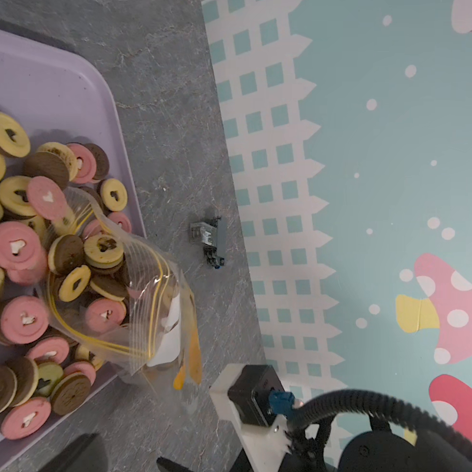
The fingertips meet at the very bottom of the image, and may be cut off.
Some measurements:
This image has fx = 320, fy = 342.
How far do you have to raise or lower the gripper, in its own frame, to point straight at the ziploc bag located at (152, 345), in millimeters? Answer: down: 62 mm
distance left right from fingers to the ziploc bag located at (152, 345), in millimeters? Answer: left: 73 mm
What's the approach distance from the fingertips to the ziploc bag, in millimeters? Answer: 122 mm
